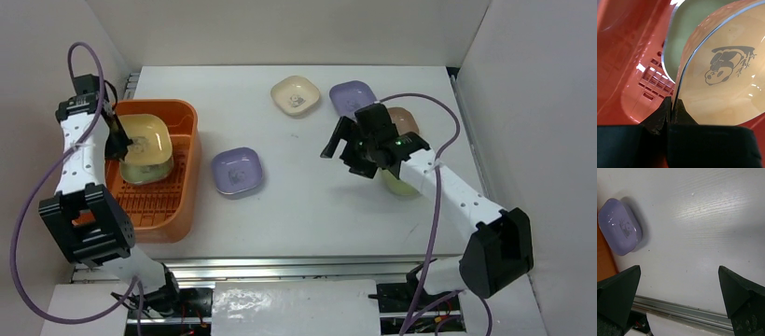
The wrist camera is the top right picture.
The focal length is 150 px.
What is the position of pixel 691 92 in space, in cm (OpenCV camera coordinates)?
(1.2, 1.0, 17.1)

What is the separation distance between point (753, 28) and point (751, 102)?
93 mm

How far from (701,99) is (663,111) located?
8.7cm

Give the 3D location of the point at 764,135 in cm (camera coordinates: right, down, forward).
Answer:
(13.8, 8.5, 23.7)

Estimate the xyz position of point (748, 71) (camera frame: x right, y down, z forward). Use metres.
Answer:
(0.081, -0.014, 0.175)

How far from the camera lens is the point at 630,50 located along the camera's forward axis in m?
0.220

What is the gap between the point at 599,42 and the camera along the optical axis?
0.433 feet

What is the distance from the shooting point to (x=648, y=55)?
0.894 ft

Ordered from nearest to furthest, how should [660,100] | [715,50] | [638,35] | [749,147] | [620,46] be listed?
[749,147]
[715,50]
[620,46]
[638,35]
[660,100]

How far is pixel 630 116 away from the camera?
0.330 metres

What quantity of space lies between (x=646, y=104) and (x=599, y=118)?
96mm

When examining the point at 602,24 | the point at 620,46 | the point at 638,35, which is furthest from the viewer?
the point at 638,35

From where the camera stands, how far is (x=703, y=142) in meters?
0.032

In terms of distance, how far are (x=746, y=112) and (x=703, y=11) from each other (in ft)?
0.518

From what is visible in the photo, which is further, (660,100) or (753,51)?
(660,100)

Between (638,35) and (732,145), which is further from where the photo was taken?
(638,35)

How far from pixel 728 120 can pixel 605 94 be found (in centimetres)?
19.1

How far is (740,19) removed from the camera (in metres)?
0.128

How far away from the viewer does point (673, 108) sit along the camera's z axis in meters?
0.109

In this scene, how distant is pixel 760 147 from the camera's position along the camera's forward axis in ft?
0.761

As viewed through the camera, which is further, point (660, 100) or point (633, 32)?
point (660, 100)

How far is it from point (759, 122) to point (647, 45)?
246 mm

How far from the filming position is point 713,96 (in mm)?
185
